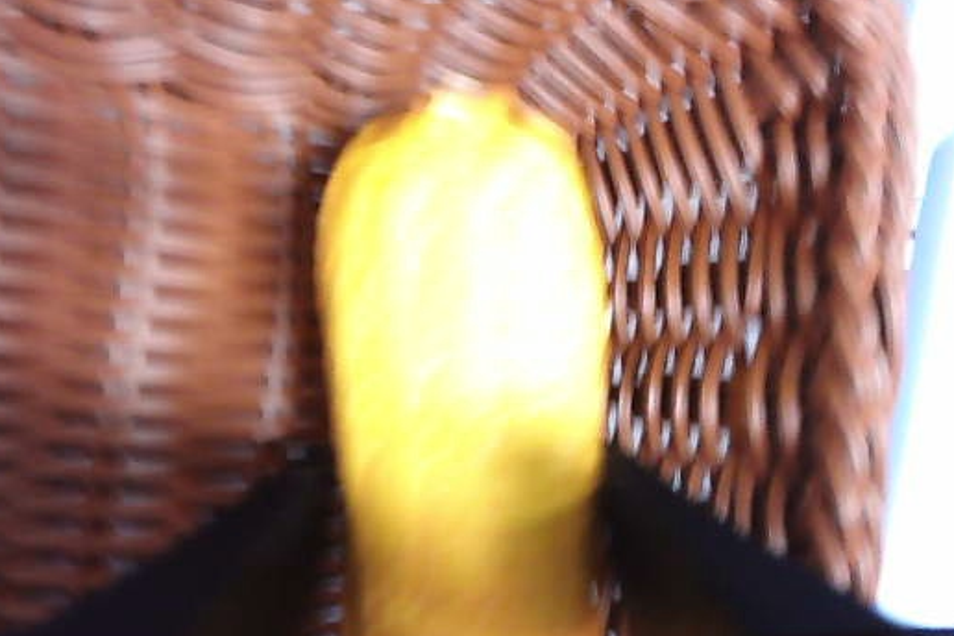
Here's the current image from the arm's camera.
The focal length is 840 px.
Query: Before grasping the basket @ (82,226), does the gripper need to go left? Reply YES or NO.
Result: YES
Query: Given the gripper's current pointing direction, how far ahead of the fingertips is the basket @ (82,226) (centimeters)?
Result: 1.8 centimeters
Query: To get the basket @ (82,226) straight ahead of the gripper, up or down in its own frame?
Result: up
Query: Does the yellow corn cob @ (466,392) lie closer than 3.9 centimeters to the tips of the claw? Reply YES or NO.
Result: YES
